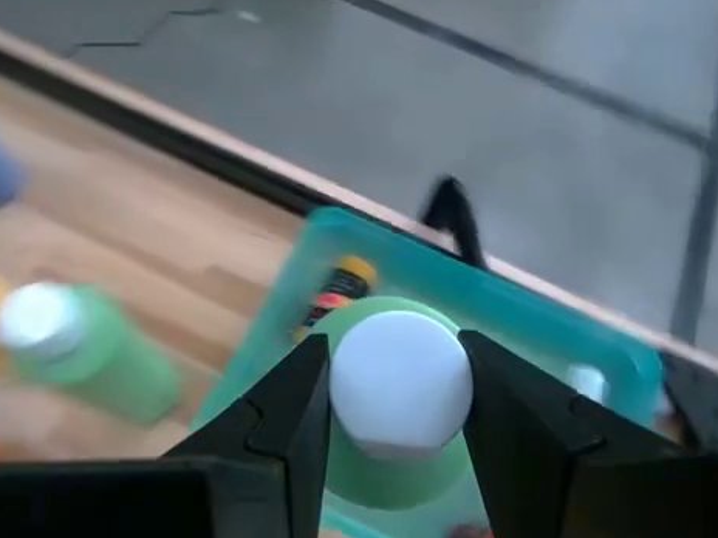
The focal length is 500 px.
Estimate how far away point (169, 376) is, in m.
0.332
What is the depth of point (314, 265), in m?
0.392
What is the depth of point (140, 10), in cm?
167.5
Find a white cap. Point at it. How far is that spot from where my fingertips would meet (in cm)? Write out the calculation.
Where the fingertips would meet: at (400, 349), depth ~ 10.9 cm
White cap: at (398, 371), depth ~ 9.3 cm
Forward = object depth - fingertip depth = 9.3 - 10.9 = -1.6 cm
Right of the fingertips ~ -0.2 cm
Down from the fingertips ~ 0.1 cm
Total distance = sqrt(forward**2 + right**2 + down**2) = sqrt((-1.6)**2 + (-0.2)**2 + 0.1**2) = 1.6 cm
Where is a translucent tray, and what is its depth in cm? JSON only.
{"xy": [550, 334], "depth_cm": 37.9}
